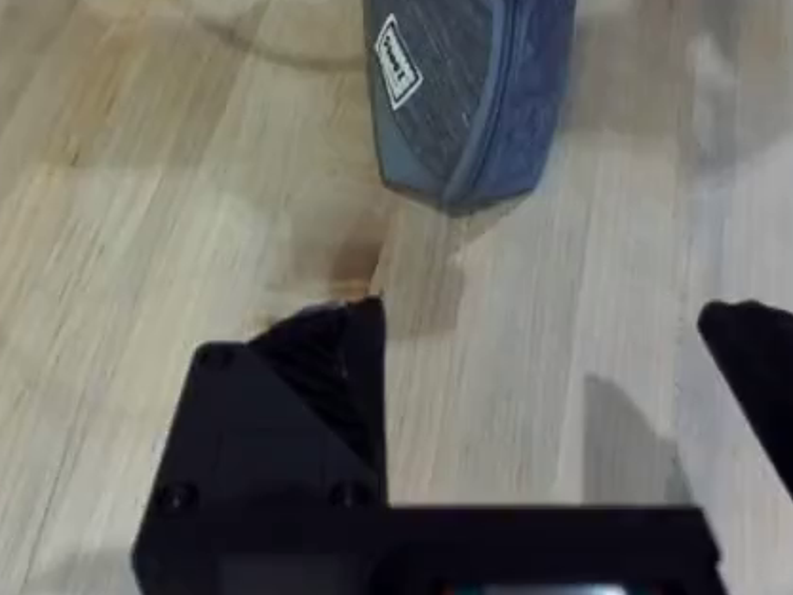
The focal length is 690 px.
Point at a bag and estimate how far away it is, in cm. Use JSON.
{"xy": [455, 56], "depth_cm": 27.0}
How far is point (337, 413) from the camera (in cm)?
10.3
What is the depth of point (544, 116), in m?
0.302
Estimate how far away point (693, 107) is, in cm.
36.0
